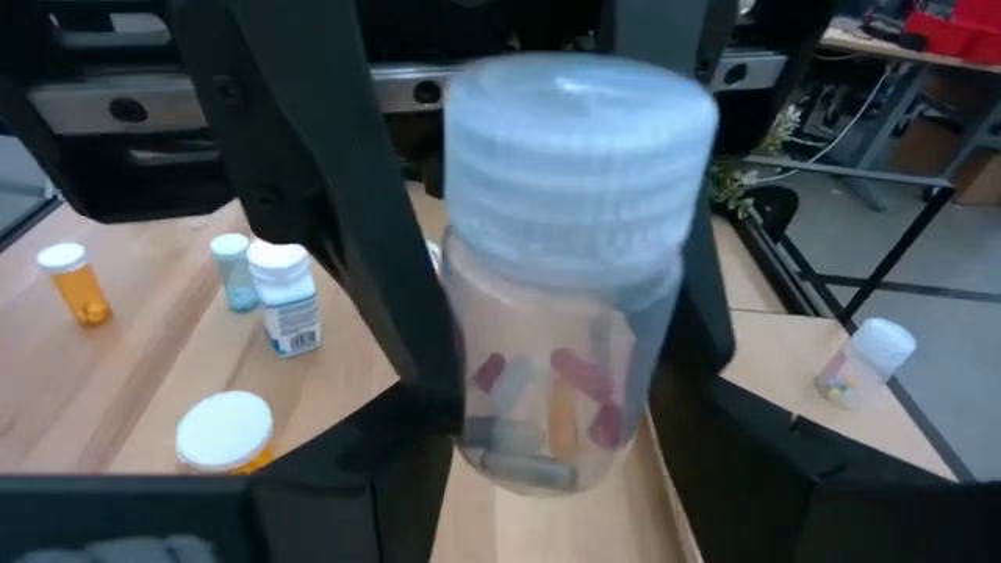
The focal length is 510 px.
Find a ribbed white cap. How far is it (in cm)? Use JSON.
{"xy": [582, 130], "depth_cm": 5.7}
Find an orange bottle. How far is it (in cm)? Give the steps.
Position in the image: (64, 265)
Opposite edges: (54, 246), (105, 319)
Size in pixels = sqrt((105 - 54)^2 + (319 - 246)^2) = 89 px
Real size: about 6.2 cm
Distance from the camera = focal length * real size / size in pixels = 510 * 6.2 / 89 = 35.5 cm
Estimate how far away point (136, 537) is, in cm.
3.6
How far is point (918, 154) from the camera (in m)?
2.763
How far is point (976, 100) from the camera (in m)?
2.481
